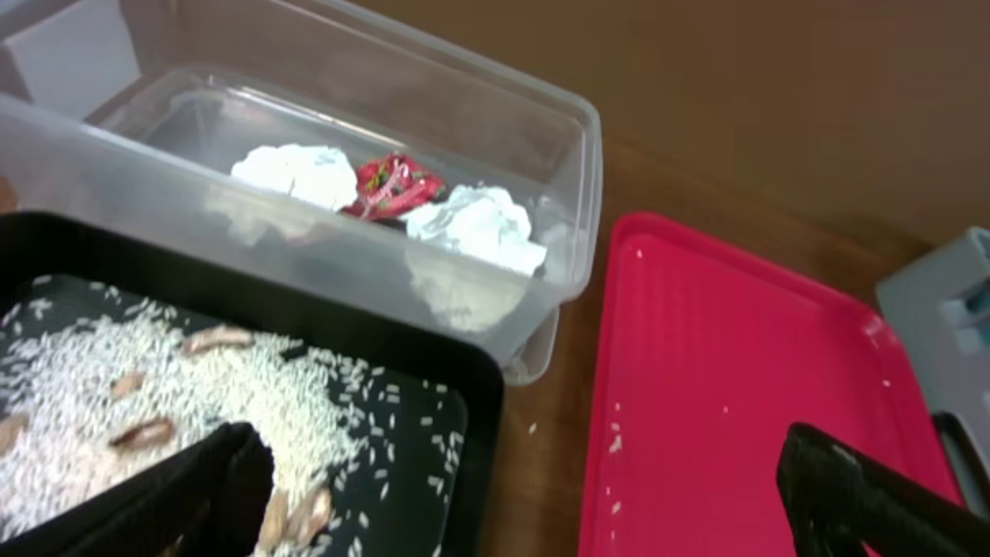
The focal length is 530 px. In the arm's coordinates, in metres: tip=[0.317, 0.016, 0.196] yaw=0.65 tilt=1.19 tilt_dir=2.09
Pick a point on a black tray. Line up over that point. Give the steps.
Black tray: at (430, 434)
Where the gripper would land: below the picture
Gap right in the picture ≈ 0.014 m
Gap up in the picture ≈ 0.085 m
Picture right, in the arm's axes = (cos(yaw), sin(yaw)) = (cos(0.65), sin(0.65)) = (0.796, 0.605)
Picture up, in the arm's axes = (-sin(yaw), cos(yaw)) = (-0.605, 0.796)
Move = gap right · picture right + gap up · picture up = 0.014 · (0.796, 0.605) + 0.085 · (-0.605, 0.796) = (-0.040, 0.076) m
New position = tip + move = (0.317, 0.016) + (-0.040, 0.076) = (0.277, 0.092) m
Distance to move = √((-0.040)² + 0.076²) = 0.086 m
Already lined up (within 0.02 m)? 0.086 ≥ 0.02, so no
